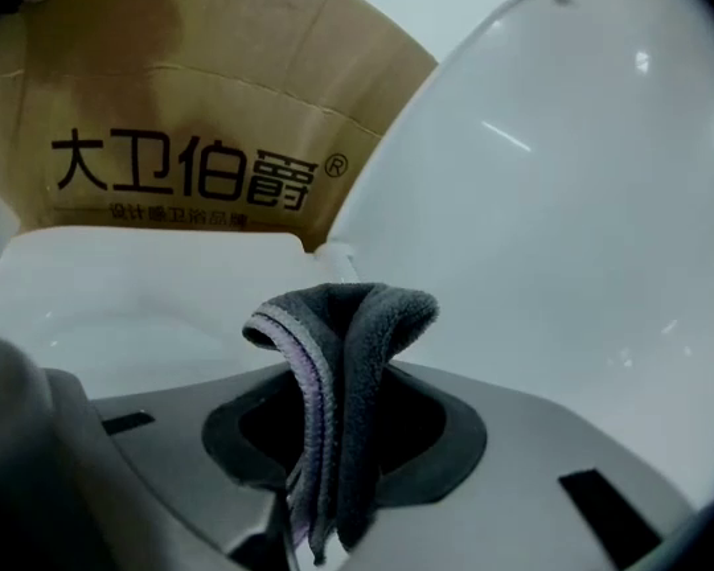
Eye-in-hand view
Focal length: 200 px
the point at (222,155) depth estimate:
16.5 cm
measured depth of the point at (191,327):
10.4 cm
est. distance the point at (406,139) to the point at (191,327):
19.0 cm
